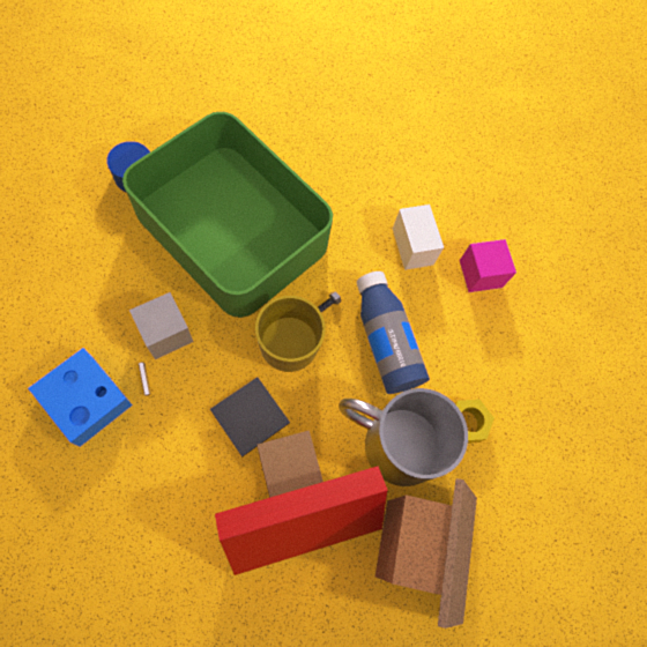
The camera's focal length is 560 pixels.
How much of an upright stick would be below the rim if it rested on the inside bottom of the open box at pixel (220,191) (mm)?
56 millimetres
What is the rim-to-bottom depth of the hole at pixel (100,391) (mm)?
14 millimetres
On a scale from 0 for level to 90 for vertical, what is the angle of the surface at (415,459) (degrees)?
0 deg
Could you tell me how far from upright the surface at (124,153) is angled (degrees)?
90 deg
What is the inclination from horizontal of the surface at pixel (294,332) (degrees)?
0 deg
